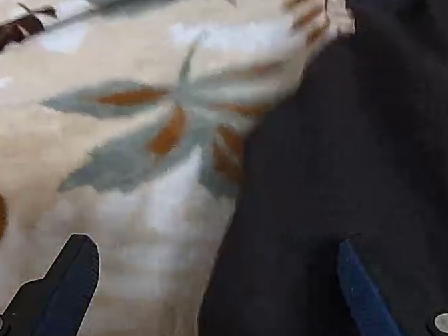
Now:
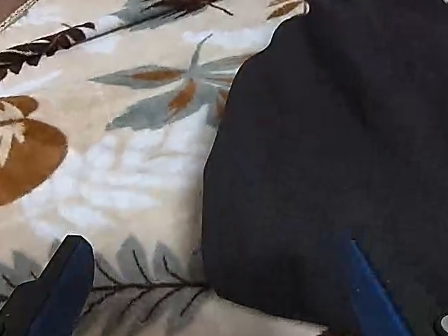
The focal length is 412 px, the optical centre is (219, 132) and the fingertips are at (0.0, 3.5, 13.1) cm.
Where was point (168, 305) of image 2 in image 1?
out of view
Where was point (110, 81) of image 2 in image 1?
[68, 105]
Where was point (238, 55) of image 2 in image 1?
[241, 64]
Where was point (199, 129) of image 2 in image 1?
[189, 193]
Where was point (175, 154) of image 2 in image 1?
[154, 237]
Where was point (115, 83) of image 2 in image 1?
[75, 110]
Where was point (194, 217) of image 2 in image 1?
out of view
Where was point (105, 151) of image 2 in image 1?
[58, 228]
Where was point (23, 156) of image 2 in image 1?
out of view
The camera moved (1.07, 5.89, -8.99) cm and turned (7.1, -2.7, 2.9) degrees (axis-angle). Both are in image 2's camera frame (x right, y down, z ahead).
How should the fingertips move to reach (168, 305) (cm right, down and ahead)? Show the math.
Same point in image 1: out of view, so can't triangulate
Depth ≈ 19.1 cm
Right of the camera ≈ -2.6 cm
Down from the camera ≈ 8.6 cm
Offset = (right, down, depth) − fingertips = (-2.6, 8.6, 19.1) − (0.0, 3.5, 13.1) = (-2.6, 5.1, 6.0) cm
Would the fingertips close on that exact spot? no
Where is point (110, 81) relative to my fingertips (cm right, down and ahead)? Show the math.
Same point in image 1: (68, 105)
Lens distortion: small
With the camera's turn undone = (68, 105) rotated by (-7.1, 2.7, -2.9) degrees = (90, 163)
Shift in y = 163 − 81 = 82 px
Pixels from centre = 163 − 132 = 31 px
Depth = (focal length × move down − pixels from centre × move ahead) / shift = (412 × 5.89 − 31 × (-8.99)) / 82 = (2426.68 − (-278.69)) / 82 = 2705.37 / 82 = 33.0 cm
Right of the camera ≈ -9.0 cm
Down from the camera ≈ -4.3 cm
Offset = (right, down, depth) − fingertips = (-9.0, -4.3, 33.0) − (0.0, 3.5, 13.1) = (-9.0, -7.8, 19.9) cm
Would the fingertips close on that exact spot? no
